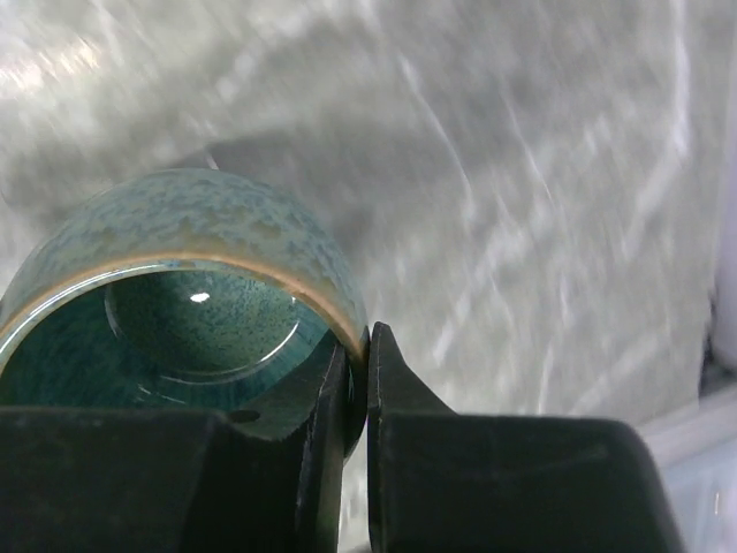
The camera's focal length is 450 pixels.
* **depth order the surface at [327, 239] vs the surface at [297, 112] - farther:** The surface at [297, 112]
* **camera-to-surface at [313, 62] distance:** 17.9 cm
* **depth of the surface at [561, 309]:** 26.9 cm
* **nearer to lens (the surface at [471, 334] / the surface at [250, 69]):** The surface at [250, 69]
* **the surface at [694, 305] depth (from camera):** 30.0 cm
